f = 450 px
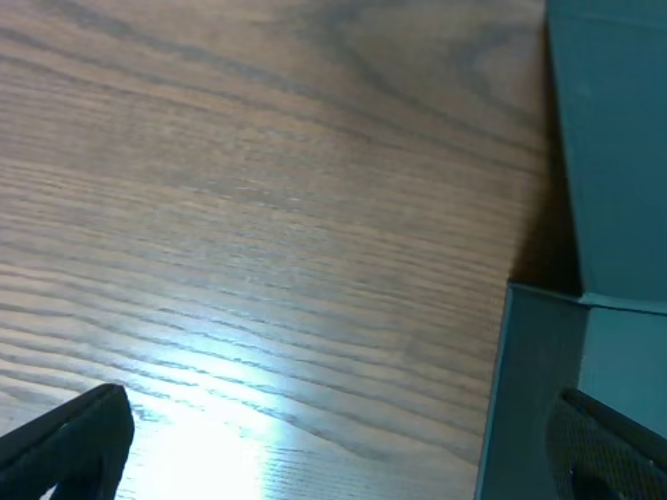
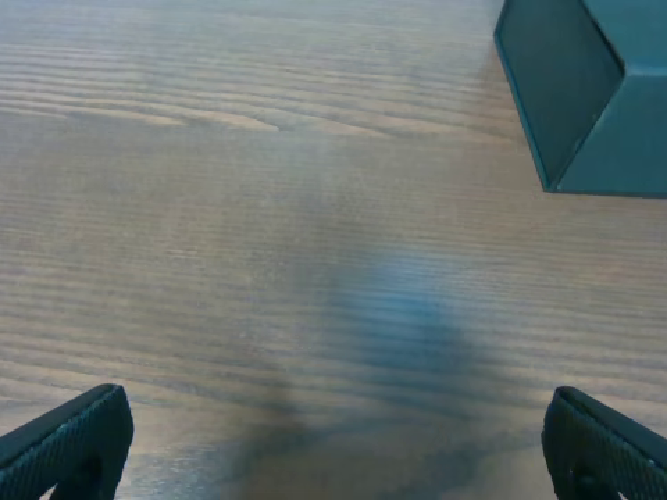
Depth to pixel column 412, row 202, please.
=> 0.265 m.
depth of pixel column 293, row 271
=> 0.234 m.
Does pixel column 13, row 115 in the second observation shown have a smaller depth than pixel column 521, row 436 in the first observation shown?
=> No.
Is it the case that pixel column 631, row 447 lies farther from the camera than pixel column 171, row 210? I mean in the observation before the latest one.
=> No.
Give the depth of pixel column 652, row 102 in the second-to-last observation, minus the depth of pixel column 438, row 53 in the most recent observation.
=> -0.111 m.
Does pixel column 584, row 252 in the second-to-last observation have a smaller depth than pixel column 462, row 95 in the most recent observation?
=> Yes.
